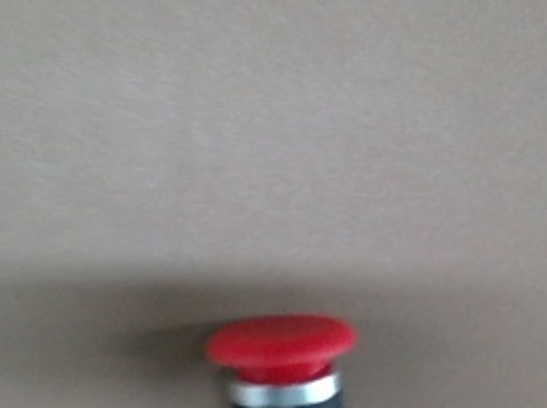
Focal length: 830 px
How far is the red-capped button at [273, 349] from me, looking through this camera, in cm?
21.5 centimetres

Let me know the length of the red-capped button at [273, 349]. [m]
0.038 metres

